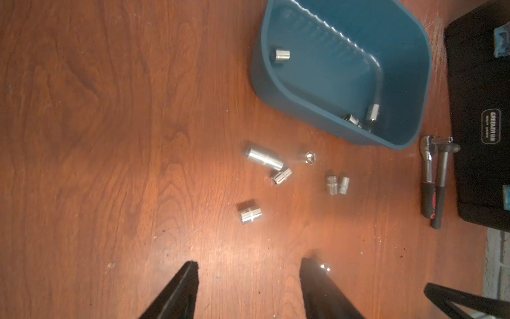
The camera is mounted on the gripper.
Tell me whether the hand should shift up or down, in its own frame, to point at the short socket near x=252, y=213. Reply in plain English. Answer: To aim directly at the short socket near x=252, y=213, the end effector must shift, in its own frame, down.
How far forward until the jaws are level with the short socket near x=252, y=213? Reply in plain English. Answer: Along the gripper's pointing direction, the short socket near x=252, y=213 lies ahead of the fingertips by 10.8 cm.
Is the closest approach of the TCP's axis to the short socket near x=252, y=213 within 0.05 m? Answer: no
